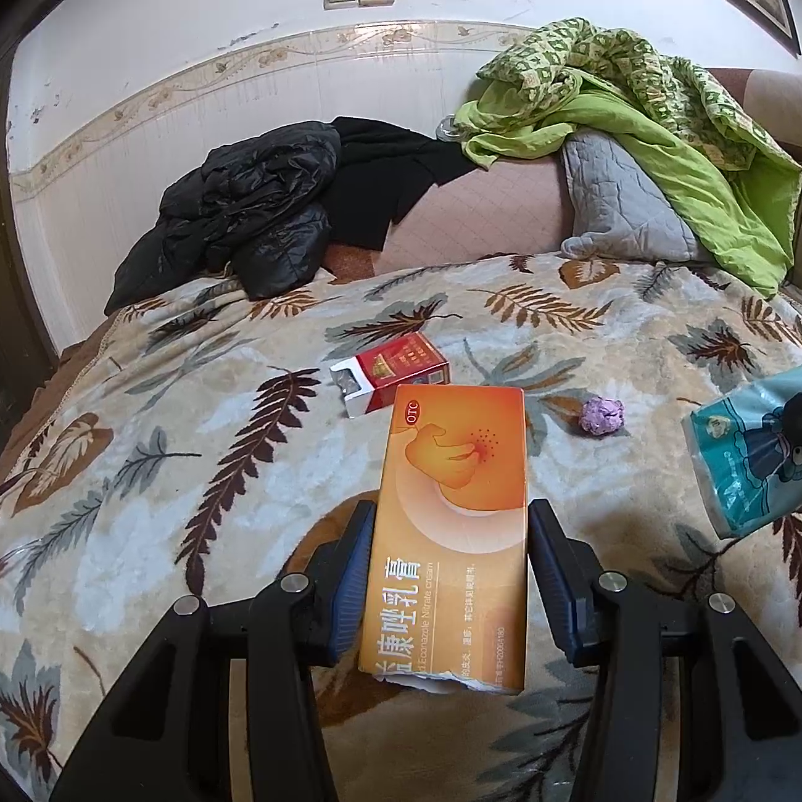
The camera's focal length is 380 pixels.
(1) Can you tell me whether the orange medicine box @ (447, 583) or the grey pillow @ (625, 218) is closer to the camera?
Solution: orange medicine box
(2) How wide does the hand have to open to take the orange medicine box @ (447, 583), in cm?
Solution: 4.4
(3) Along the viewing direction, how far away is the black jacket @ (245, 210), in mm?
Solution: 488
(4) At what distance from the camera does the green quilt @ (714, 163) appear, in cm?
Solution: 52.6
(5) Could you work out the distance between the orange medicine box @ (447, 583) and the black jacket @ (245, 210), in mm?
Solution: 640
